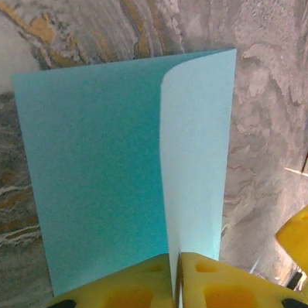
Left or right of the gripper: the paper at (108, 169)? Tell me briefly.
Left, as far as I can tell.
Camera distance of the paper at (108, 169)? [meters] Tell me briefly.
0.084 meters, roughly.
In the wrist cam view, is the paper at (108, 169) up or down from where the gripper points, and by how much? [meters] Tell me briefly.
0.032 meters up relative to the gripper axis.
